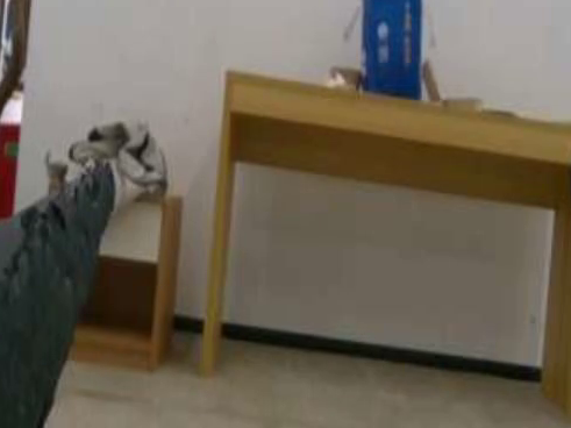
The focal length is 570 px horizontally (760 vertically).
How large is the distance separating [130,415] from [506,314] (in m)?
1.55

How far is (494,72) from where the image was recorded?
231.7 cm

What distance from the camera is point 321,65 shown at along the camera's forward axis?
233.9 cm

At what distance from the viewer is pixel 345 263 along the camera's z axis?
2.36 metres

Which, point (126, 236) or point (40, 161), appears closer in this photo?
point (126, 236)

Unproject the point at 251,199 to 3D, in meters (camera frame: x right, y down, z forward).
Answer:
(-0.138, -0.048, 2.370)

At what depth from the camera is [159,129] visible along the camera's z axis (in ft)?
7.77

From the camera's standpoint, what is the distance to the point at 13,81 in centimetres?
268.3

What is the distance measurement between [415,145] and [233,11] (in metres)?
0.86

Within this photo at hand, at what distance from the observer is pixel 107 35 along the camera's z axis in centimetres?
236.8

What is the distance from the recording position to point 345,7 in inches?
91.77

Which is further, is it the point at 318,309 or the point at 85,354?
the point at 318,309

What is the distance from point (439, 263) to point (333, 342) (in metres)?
0.51

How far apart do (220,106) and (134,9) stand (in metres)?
0.47

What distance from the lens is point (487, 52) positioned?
231.7 cm

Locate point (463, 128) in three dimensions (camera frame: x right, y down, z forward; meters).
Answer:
(0.612, -0.221, 1.918)

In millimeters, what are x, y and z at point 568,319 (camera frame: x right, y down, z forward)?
(1051, 293, 2081)

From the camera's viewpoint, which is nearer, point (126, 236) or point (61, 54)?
point (126, 236)

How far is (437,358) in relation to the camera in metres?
2.34

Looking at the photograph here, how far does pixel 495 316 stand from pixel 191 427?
1.39 m

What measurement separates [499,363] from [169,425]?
1435 mm
